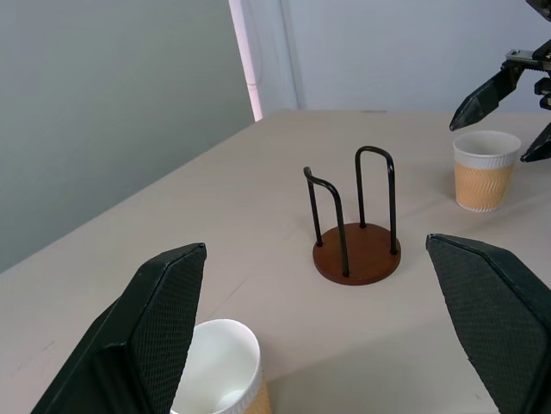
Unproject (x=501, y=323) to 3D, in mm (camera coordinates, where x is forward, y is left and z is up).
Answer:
(71, -47, -24)

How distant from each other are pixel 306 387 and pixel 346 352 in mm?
45

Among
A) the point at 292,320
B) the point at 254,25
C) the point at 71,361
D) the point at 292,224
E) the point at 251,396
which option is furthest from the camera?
the point at 254,25

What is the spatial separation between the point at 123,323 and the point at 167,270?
0.017 m

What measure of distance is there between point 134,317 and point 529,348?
0.243 ft

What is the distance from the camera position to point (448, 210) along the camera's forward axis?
0.405 meters

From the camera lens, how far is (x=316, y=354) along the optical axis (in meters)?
0.291

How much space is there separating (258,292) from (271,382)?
0.331 feet

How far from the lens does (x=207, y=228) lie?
0.488m

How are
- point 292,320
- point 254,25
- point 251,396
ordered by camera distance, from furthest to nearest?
point 254,25 > point 292,320 > point 251,396

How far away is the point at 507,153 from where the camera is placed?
363 millimetres

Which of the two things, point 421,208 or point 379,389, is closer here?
point 379,389

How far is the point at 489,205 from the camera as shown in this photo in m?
0.390

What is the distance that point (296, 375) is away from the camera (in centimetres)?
27.8

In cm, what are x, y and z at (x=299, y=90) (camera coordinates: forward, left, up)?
(105.5, -7.0, 36.7)

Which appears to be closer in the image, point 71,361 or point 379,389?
point 71,361

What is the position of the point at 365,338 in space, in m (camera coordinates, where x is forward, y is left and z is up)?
(0.292, -0.076, -0.111)

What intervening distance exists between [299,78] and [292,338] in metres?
0.887

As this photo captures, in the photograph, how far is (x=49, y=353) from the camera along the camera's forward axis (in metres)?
0.355

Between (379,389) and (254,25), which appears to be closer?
(379,389)

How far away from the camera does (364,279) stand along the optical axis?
33.8 cm

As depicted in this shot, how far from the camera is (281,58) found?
1.020 m

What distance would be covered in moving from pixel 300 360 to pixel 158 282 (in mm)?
248
